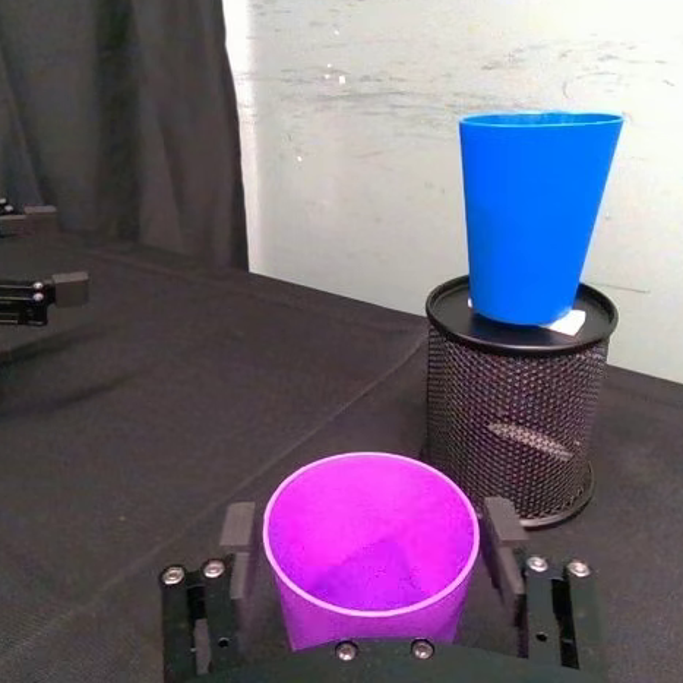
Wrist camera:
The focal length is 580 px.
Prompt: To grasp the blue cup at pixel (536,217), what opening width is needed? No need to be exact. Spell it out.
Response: Five centimetres.

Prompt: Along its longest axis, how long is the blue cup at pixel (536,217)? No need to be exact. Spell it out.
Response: Ten centimetres.

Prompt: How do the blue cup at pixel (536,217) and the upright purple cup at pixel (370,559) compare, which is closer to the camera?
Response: The upright purple cup.

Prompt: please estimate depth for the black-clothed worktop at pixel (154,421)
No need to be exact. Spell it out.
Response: Thirty-six centimetres.

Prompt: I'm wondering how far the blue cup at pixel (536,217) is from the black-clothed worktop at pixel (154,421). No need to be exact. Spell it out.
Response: Twenty-six centimetres.

